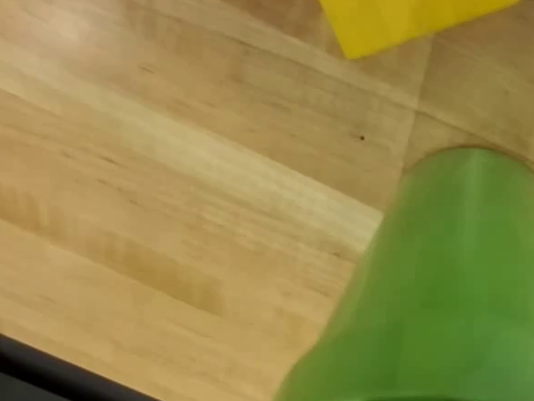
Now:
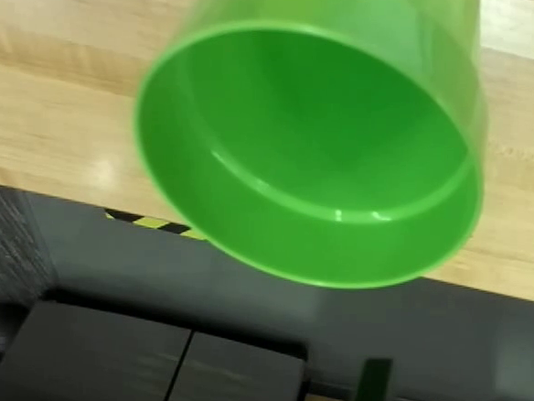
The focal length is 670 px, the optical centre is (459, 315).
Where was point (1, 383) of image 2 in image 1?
out of view
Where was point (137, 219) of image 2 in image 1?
hidden
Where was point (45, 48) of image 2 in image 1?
[83, 231]
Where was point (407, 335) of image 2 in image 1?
out of view
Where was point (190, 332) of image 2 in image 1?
out of view
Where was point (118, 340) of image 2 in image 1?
out of view
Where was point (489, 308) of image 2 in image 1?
out of view
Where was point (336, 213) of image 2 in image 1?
out of view
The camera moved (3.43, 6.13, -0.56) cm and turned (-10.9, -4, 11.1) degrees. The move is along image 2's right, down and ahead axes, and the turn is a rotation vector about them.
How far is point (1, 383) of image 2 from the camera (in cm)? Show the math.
Match in image 1: out of view, so can't triangulate
Depth ≈ 212.0 cm
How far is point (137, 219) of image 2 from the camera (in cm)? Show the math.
Match in image 1: hidden, so can't triangulate
Depth ≈ 184.7 cm
